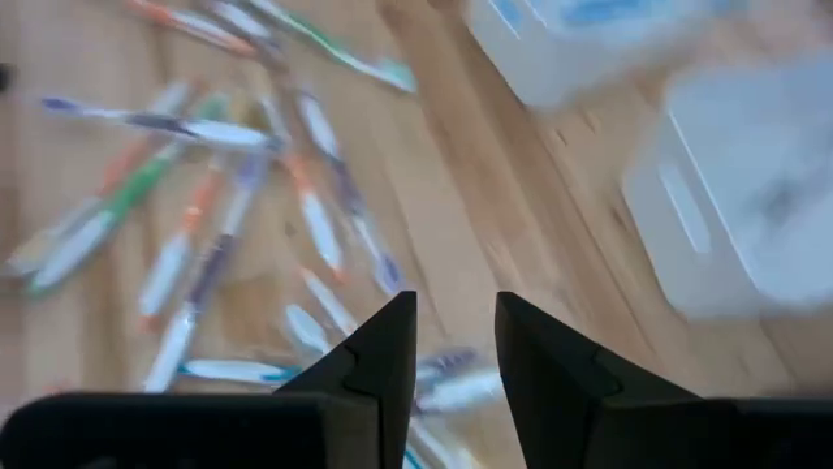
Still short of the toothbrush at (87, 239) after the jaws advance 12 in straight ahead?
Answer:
No.
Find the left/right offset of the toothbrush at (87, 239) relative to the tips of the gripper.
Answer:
233 mm to the left, approximately.
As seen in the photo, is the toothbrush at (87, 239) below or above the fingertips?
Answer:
The toothbrush at (87, 239) appears above the fingertips in the photo.
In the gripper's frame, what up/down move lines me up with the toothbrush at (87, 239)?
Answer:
It's 45 mm down in the gripper's frame.
